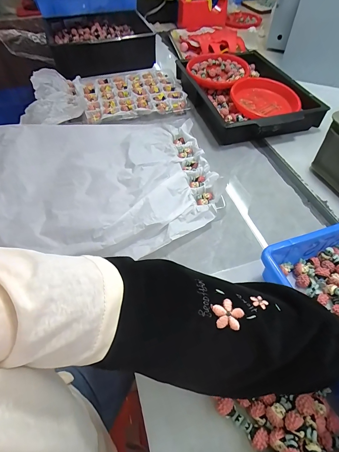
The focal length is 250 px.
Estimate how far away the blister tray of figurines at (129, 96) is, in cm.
72.7
